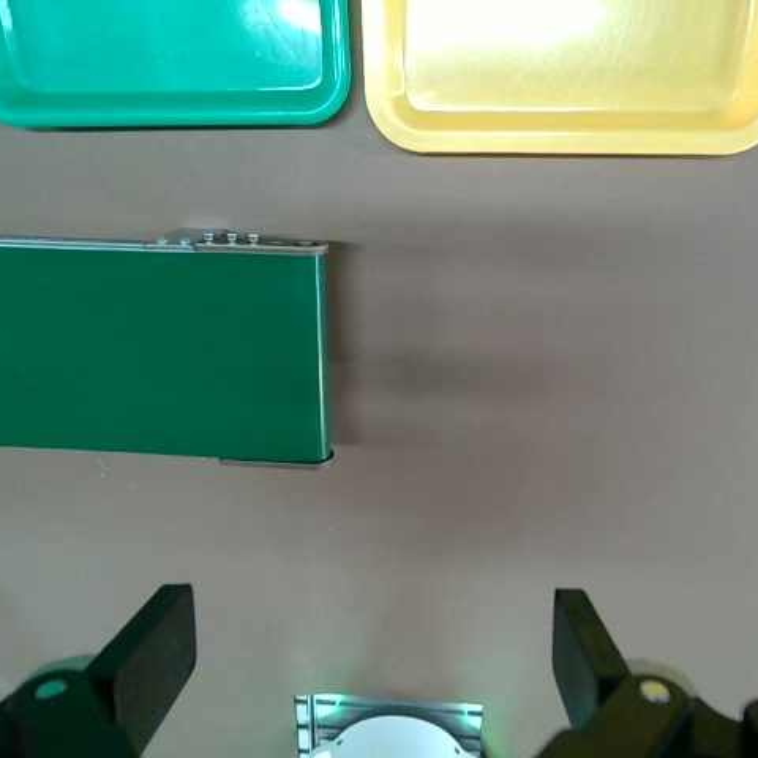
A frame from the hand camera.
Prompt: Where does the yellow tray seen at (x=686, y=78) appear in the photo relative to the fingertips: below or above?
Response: above

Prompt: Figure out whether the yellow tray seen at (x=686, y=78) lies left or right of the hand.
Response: right

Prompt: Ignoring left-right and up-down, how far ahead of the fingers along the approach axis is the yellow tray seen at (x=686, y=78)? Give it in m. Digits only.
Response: 0.256

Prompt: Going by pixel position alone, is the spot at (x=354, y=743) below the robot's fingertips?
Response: yes

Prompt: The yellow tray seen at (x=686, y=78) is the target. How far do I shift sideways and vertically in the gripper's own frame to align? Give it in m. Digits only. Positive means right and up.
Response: 0.186, 0.229

